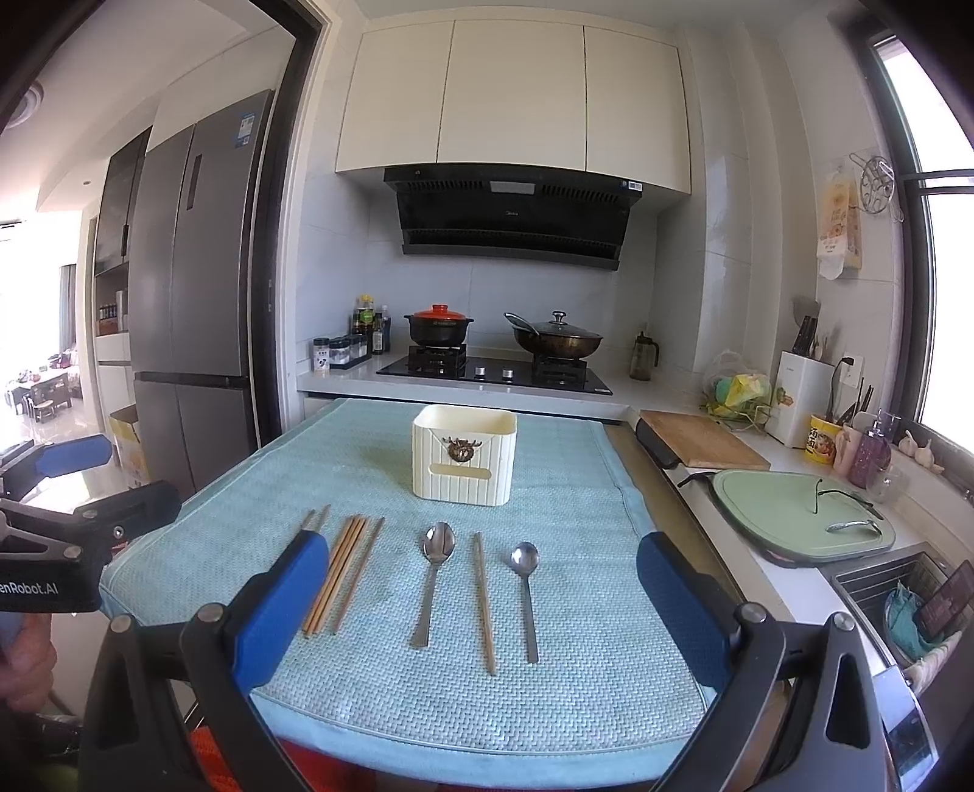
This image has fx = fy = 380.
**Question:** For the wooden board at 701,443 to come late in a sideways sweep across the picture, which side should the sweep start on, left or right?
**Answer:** left

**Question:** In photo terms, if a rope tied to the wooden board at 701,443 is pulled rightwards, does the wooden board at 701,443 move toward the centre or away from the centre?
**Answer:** away from the centre

